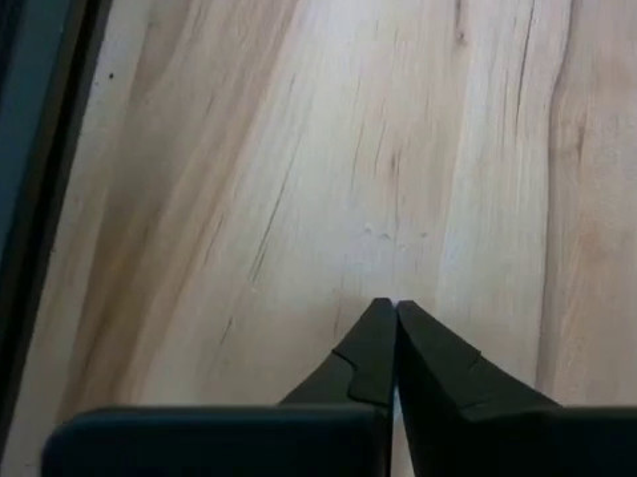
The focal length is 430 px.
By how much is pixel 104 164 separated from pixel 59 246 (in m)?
0.022

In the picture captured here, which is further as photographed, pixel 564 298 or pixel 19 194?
pixel 564 298

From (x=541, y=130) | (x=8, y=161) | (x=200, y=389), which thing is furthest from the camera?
(x=541, y=130)

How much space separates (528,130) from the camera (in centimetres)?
12.7

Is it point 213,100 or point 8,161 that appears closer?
point 8,161

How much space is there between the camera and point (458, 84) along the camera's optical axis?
0.407ft

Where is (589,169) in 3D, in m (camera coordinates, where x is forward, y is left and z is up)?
(0.131, -0.087, 0.022)

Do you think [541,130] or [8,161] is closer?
[8,161]

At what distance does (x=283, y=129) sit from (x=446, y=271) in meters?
0.059

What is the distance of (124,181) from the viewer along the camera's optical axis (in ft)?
0.350

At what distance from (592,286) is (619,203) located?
0.095 feet

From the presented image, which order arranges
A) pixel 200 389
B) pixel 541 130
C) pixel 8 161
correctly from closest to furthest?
1. pixel 8 161
2. pixel 200 389
3. pixel 541 130

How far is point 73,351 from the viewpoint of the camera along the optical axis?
0.103 meters

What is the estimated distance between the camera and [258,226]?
112 millimetres

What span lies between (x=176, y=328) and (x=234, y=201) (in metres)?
0.034

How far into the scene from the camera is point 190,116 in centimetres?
11.0

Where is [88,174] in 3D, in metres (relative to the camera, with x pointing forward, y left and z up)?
(0.105, 0.054, 0.015)

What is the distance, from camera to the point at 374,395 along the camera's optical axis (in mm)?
61

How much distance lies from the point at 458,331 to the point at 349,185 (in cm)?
5.2

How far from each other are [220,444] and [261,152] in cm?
8.6

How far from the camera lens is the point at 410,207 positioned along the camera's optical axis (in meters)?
0.119

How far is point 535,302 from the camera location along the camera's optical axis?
0.124 m

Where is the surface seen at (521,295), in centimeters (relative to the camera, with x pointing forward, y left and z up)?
(12.4, -6.1, -1.7)
